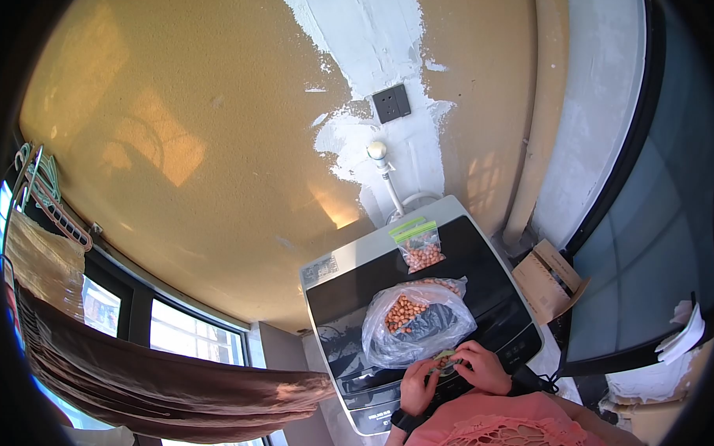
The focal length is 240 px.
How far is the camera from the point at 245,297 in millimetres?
991

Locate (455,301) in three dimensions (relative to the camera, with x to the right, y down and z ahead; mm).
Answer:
(214, 174, 475)

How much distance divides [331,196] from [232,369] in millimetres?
544

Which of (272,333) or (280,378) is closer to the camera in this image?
(280,378)

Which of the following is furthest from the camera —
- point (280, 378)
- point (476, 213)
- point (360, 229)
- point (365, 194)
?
point (476, 213)

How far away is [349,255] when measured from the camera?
27.51 inches

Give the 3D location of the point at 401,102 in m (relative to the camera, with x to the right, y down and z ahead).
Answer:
(0.111, -0.306, 0.548)

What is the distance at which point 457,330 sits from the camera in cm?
47.3

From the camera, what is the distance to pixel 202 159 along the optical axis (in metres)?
0.49

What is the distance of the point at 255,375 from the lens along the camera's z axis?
35.8 centimetres

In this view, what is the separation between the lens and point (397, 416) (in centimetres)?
34.6

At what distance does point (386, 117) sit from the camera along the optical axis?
577 millimetres

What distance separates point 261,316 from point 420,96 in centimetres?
125.4

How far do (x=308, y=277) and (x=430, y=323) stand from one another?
0.37m

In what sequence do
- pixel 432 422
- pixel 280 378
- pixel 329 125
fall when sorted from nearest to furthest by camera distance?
1. pixel 432 422
2. pixel 280 378
3. pixel 329 125

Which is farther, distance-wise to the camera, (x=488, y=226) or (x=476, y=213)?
(x=488, y=226)

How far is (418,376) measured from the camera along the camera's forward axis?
15.45 inches

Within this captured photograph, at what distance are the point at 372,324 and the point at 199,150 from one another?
0.57 meters

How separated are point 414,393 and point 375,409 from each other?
167 mm

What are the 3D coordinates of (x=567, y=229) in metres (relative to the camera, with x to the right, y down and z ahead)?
(1.054, 0.036, 0.861)

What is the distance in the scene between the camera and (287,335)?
1.43 metres

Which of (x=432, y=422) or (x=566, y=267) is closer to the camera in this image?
(x=432, y=422)

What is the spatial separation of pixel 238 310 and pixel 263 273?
13.95 inches
